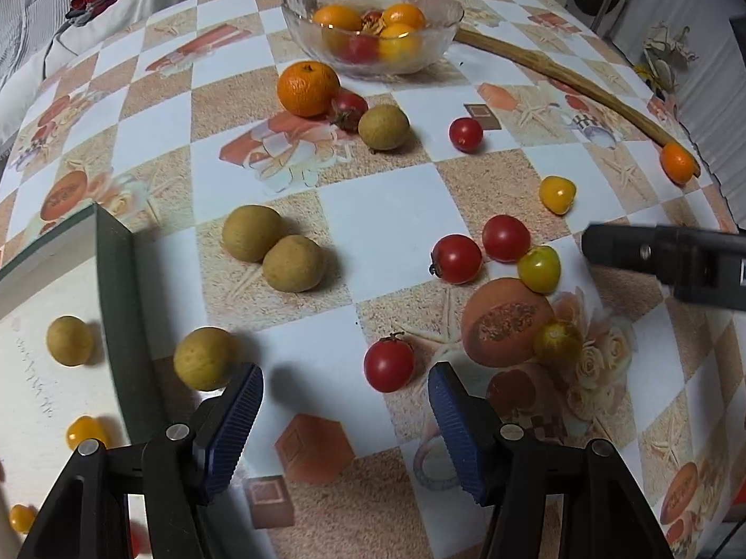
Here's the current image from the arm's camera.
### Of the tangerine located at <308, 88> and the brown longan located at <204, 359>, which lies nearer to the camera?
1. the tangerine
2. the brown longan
2

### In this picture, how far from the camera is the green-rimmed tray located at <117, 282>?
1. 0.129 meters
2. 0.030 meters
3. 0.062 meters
1

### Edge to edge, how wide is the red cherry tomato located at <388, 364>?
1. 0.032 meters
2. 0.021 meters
2

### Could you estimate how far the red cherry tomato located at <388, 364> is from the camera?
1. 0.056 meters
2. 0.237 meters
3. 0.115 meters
3

